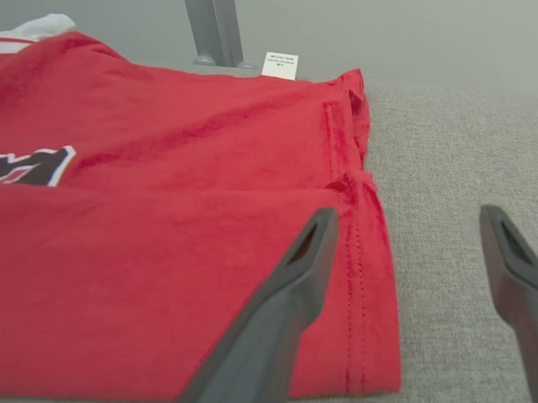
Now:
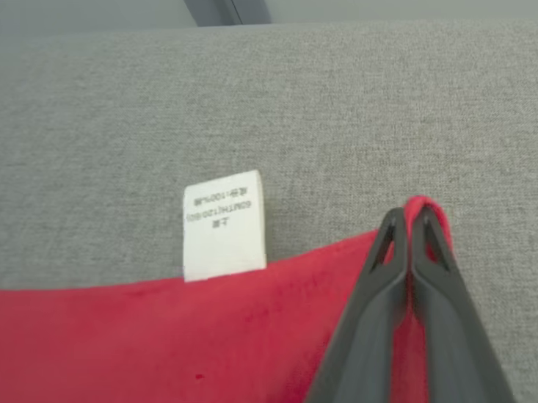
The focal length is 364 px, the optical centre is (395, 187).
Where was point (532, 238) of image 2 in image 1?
[452, 155]
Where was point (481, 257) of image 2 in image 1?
[423, 159]
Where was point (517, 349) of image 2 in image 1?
[443, 193]
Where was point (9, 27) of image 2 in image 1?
hidden
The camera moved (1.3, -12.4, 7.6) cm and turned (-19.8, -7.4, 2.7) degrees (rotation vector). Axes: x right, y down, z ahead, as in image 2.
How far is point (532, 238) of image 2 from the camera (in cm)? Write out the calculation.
Match in image 1: (452, 155)
Lens distortion: small
Without the rotation = (452, 155) rotated by (19.8, 7.4, -2.7) degrees = (505, 11)
Shift in y = 11 - 238 = -227 px
Pixels from centre = 11 - 187 = -176 px
Depth = (focal length × move down - pixels from centre × move ahead) / shift = (364 × (-12.4) - (-176) × 7.6) / (-227) = (-4513.6 - (-1337.6)) / (-227) = -3176 / (-227) = 14.0 cm
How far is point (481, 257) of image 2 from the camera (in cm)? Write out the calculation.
Match in image 1: (423, 159)
Lens distortion: small
Without the rotation = (423, 159) rotated by (19.8, 7.4, -2.7) degrees = (472, 19)
Shift in y = 19 - 257 = -238 px
Pixels from centre = 19 - 187 = -168 px
Depth = (focal length × move down - pixels from centre × move ahead) / shift = (364 × (-12.4) - (-168) × 7.6) / (-238) = (-4513.6 - (-1276.8)) / (-238) = -3236.8 / (-238) = 13.6 cm
